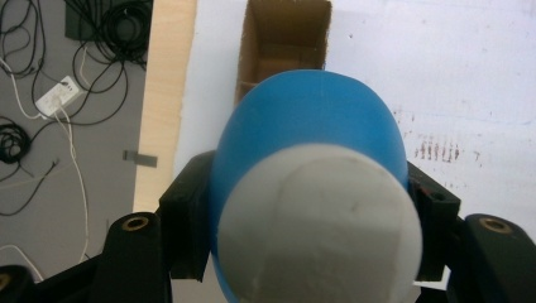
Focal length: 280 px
1. Find the distance between the empty box at 286,38 and the power strip at 57,98. Use meters.
I'd say 1.257 m.
2. Is the spot at 258,58 further back in the scene than the spot at 102,31? Answer yes or no.
no
3. Am I right that the power strip at 57,98 is closer to the camera than the empty box at 286,38, or not? Answer yes or no.
no
